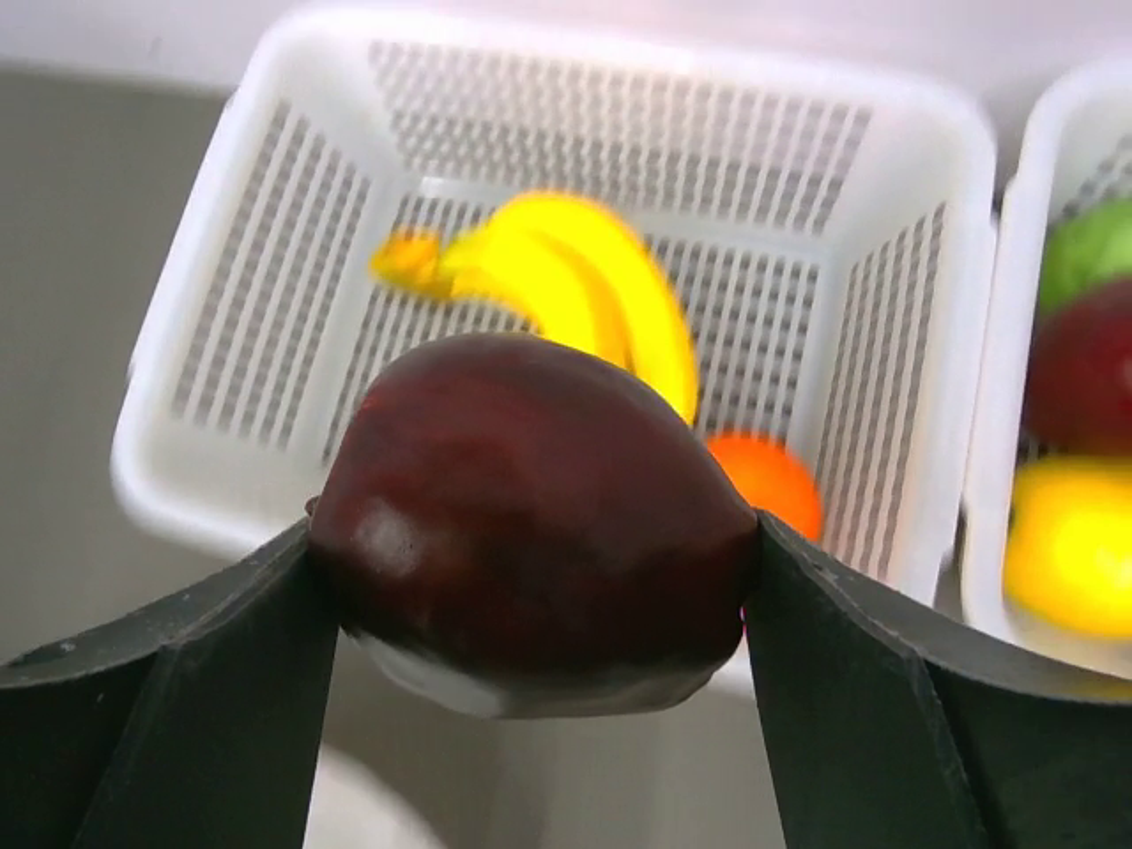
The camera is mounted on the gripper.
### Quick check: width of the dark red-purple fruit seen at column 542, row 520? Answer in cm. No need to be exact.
8 cm

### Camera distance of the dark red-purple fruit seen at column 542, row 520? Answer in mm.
106 mm

